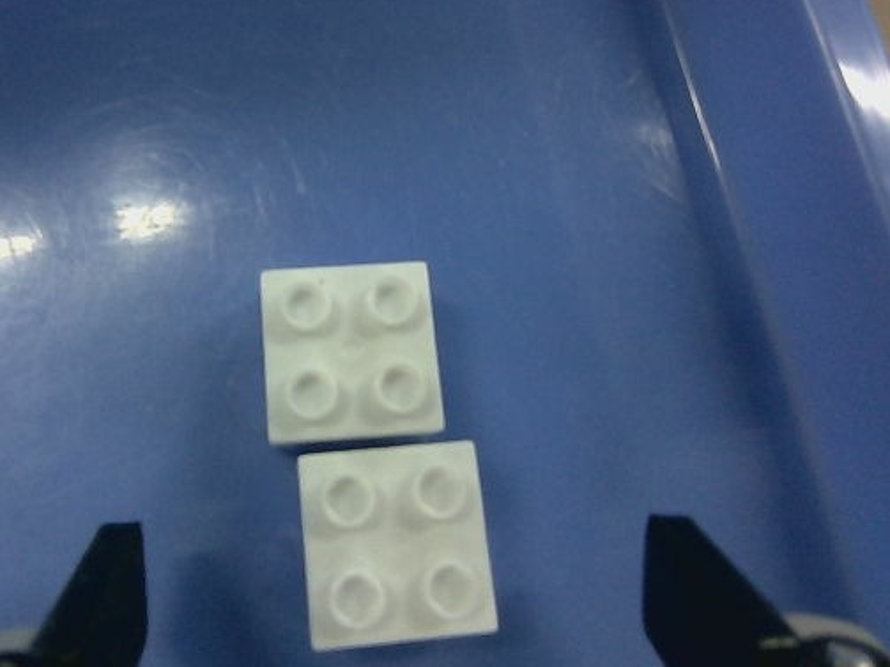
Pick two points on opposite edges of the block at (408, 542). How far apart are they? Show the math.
Physical size ≈ 3.2 cm
Edges: (305, 553), (485, 534)
Size in the image = √((485 - 305)² + (553 - 534)²) = 181 px
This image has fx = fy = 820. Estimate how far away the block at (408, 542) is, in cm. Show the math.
Distance = focal length · physical size / size in the image = 820 · 3.2 / 181 = 14.5 cm
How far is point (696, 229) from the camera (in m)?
0.18
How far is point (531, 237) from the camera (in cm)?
18.0
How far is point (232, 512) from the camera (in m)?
0.16
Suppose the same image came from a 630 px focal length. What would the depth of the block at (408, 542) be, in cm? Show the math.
Distance = focal length · physical size / size in the image = 630 · 3.2 / 181 = 11.1 cm
